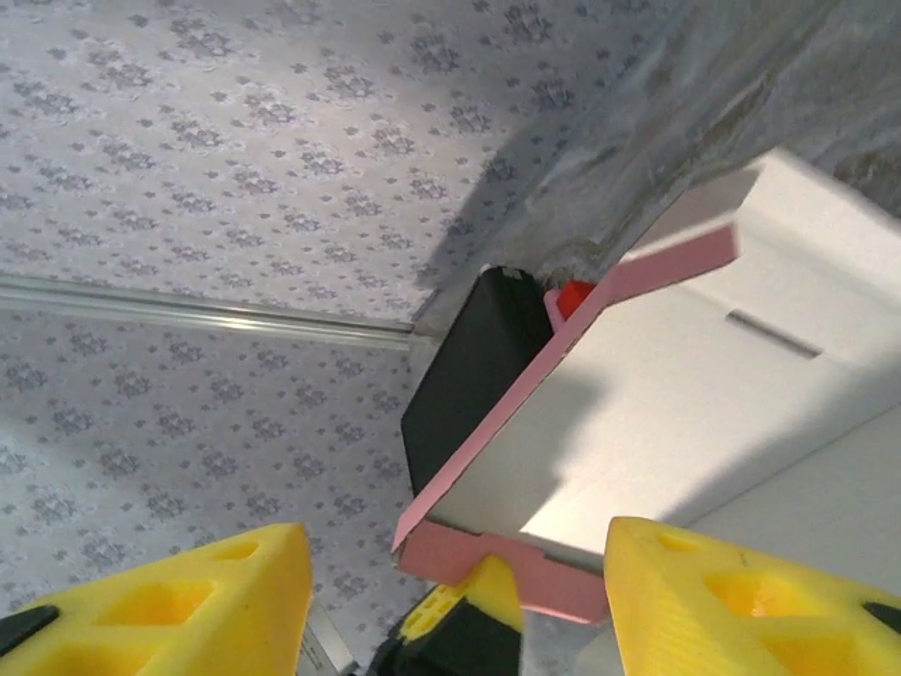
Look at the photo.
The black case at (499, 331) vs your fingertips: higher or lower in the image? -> higher
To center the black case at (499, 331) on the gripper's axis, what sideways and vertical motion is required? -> 1.8 in right / 5.9 in down
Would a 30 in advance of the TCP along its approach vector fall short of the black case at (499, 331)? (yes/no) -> no
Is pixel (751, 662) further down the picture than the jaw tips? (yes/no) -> yes
